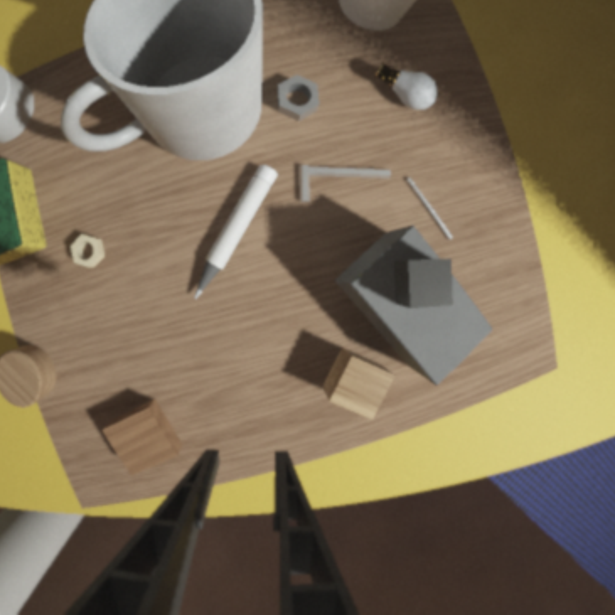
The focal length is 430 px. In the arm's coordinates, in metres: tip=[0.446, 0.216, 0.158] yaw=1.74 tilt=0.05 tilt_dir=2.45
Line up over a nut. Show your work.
Nut: at (80, 246)
Where the gripper would land: (253, 363)
Error right in the picture ≈ -0.118 m
Error up in the picture ≈ 0.078 m
Picture right, in the arm's axes = (cos(yaw), sin(yaw)) = (cos(1.74), sin(1.74)) = (-0.168, 0.986)
Picture up, in the arm's axes = (-sin(yaw), cos(yaw)) = (-0.986, -0.168)
Move = error right × picture right + error up × picture up = -0.118 × (-0.168, 0.986) + 0.078 × (-0.986, -0.168) = (-0.057, -0.129) m
Target = tip + move = (0.446, 0.216) + (-0.057, -0.129) = (0.389, 0.087) m
Distance to move = √((-0.057)² + (-0.129)²) = 0.141 m
Lined up before the move (within 0.02 m)? 0.141 ≥ 0.02, so no
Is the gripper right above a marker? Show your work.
Marker: at (236, 224)
Where the gripper would land: (253, 363)
Error right in the picture ≈ -0.011 m
Error up in the picture ≈ 0.090 m
Picture right, in the arm's axes = (cos(yaw), sin(yaw)) = (cos(1.74), sin(1.74)) = (-0.168, 0.986)
Picture up, in the arm's axes = (-sin(yaw), cos(yaw)) = (-0.986, -0.168)
Move = error right × picture right + error up × picture up = -0.011 × (-0.168, 0.986) + 0.090 × (-0.986, -0.168) = (-0.087, -0.026) m
Target = tip + move = (0.446, 0.216) + (-0.087, -0.026) = (0.359, 0.190) m
Distance to move = √((-0.087)² + (-0.026)²) = 0.091 m
Lined up (within 0.02 m)? 0.091 ≥ 0.02, so no
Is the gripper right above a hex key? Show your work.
Hex key: at (336, 172)
Where the gripper would land: (253, 363)
Error right in the picture ≈ 0.053 m
Error up in the picture ≈ 0.126 m
Picture right, in the arm's axes = (cos(yaw), sin(yaw)) = (cos(1.74), sin(1.74)) = (-0.168, 0.986)
Picture up, in the arm's axes = (-sin(yaw), cos(yaw)) = (-0.986, -0.168)
Move = error right × picture right + error up × picture up = 0.053 × (-0.168, 0.986) + 0.126 × (-0.986, -0.168) = (-0.133, 0.031) m
Target = tip + move = (0.446, 0.216) + (-0.133, 0.031) = (0.313, 0.247) m
Distance to move = √((-0.133)² + 0.031²) = 0.137 m
Lined up (within 0.02 m)? 0.137 ≥ 0.02, so no
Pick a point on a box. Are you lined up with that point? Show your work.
Box: at (413, 329)
Where the gripper would land: (253, 363)
Error right in the picture ≈ 0.089 m
Error up in the picture ≈ 0.030 m
Picture right, in the arm's axes = (cos(yaw), sin(yaw)) = (cos(1.74), sin(1.74)) = (-0.168, 0.986)
Picture up, in the arm's axes = (-sin(yaw), cos(yaw)) = (-0.986, -0.168)
Move = error right × picture right + error up × picture up = 0.089 × (-0.168, 0.986) + 0.030 × (-0.986, -0.168) = (-0.045, 0.083) m
Target = tip + move = (0.446, 0.216) + (-0.045, 0.083) = (0.401, 0.299) m
Distance to move = √((-0.045)² + 0.083²) = 0.094 m
Lined up (within 0.02 m)? 0.094 ≥ 0.02, so no
